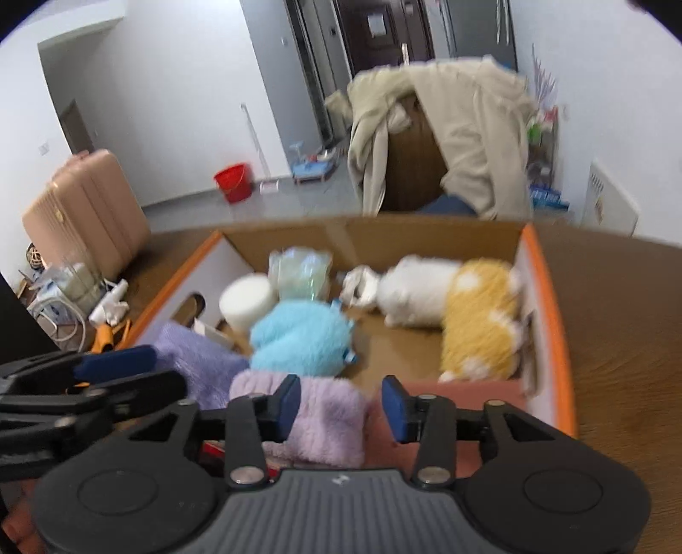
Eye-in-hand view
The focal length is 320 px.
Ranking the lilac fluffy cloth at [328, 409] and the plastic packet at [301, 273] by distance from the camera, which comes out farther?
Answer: plastic packet
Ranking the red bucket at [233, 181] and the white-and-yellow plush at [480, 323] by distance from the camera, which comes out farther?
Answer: red bucket
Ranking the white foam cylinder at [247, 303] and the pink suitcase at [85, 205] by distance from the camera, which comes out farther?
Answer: pink suitcase
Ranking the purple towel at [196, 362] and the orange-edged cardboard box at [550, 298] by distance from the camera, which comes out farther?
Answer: purple towel
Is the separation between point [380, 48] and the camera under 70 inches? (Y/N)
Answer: N.
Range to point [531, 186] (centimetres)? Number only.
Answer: 141
